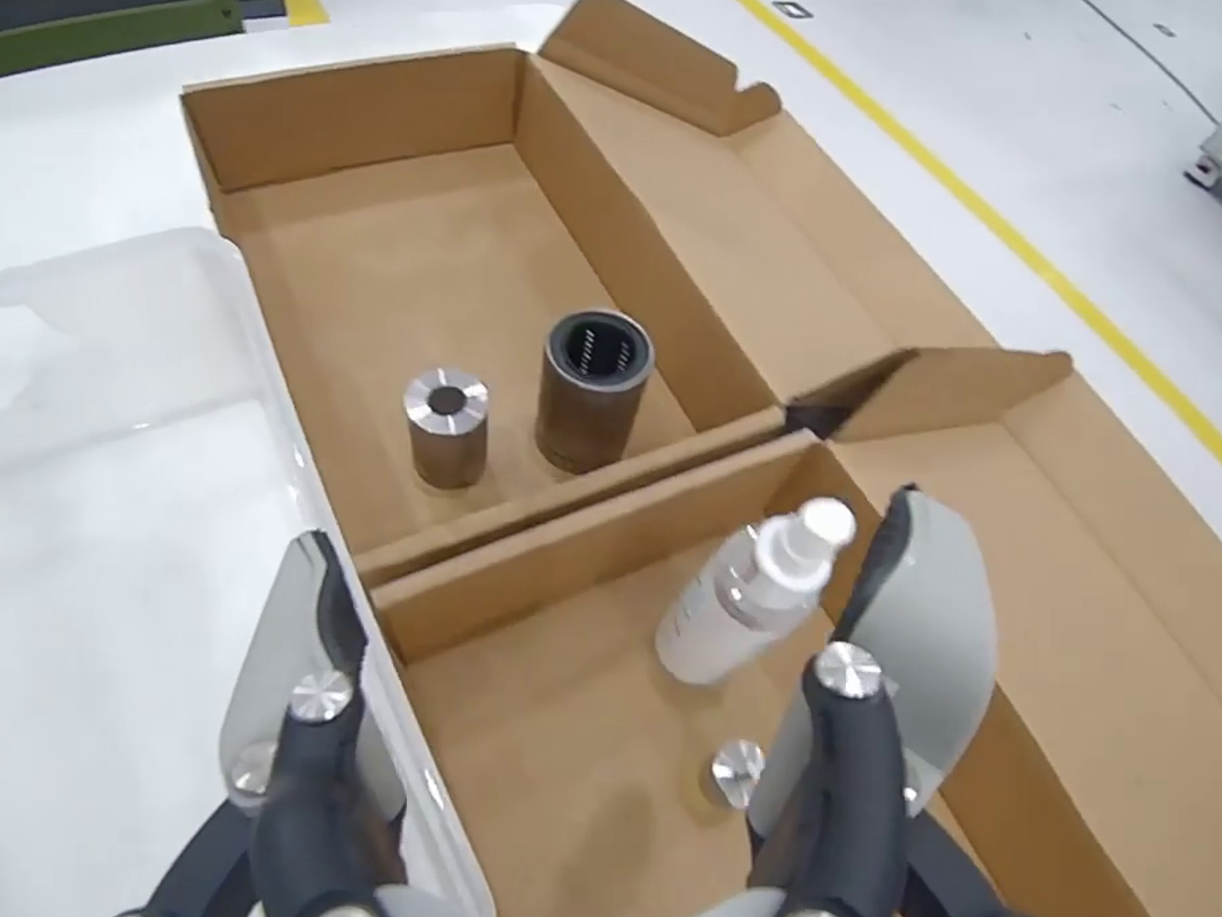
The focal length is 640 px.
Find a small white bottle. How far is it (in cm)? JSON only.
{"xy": [766, 580], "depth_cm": 21.1}
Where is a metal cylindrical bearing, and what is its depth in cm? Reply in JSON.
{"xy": [598, 359], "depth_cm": 32.4}
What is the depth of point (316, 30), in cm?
50.1
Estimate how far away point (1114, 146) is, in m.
2.180
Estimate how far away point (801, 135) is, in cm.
53.7
